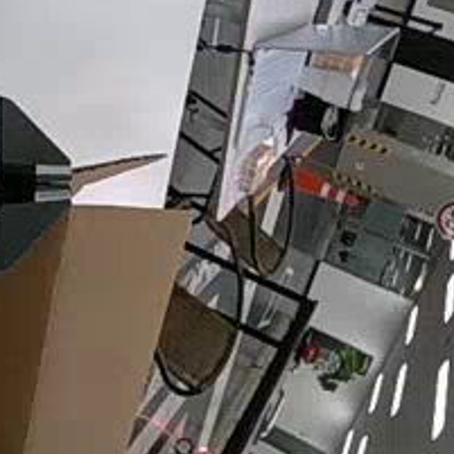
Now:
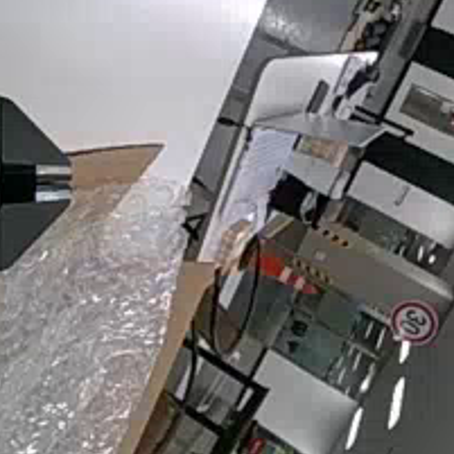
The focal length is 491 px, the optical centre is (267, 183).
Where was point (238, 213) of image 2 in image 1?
[255, 139]
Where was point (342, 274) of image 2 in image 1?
[383, 182]
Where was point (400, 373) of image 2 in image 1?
[452, 270]
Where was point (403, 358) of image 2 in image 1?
[453, 255]
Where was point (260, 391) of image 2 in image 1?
[308, 305]
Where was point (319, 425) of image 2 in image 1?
[378, 326]
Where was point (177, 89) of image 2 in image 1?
[139, 29]
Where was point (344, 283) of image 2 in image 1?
[387, 190]
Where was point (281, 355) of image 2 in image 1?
[333, 266]
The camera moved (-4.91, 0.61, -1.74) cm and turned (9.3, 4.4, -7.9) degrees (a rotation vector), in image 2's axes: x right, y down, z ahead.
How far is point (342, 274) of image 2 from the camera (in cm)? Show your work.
Same point in image 1: (383, 182)
Lens distortion: small
With the camera's turn undone = (383, 182) rotated by (-9.3, -4.4, 7.9) degrees = (339, 275)
Disparity in x = 339 - 342 = -3 px, too small to triangulate
Depth ~ 833.3 cm
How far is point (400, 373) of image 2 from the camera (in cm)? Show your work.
Same point in image 1: (452, 270)
Lens distortion: small
With the camera's turn undone = (452, 270) rotated by (-9.3, -4.4, 7.9) degrees = (398, 375)
Disparity in x = 398 - 400 = -2 px, too small to triangulate
Depth ~ 888.8 cm
